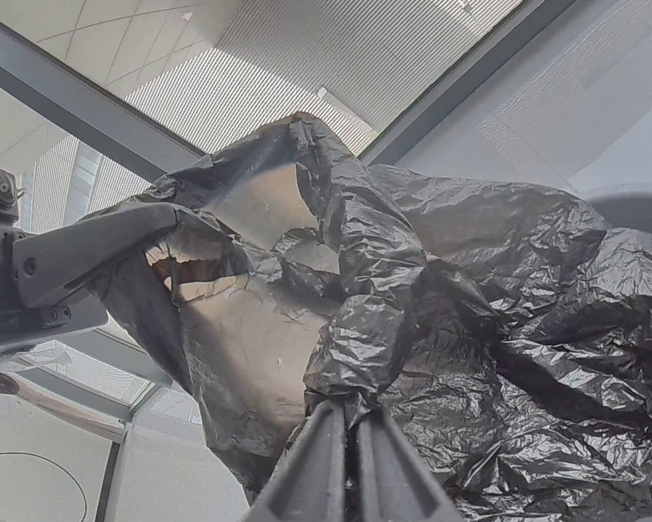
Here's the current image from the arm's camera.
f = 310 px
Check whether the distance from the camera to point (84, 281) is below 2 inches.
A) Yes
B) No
B) No
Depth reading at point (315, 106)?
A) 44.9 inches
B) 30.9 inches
B) 30.9 inches
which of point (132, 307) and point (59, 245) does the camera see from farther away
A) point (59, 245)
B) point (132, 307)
B) point (132, 307)
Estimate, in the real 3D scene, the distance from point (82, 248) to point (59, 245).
0.4 inches.
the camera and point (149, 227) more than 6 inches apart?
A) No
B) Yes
A) No
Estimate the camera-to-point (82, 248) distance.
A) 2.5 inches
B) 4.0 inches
B) 4.0 inches
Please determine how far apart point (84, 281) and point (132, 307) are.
0.9 inches.
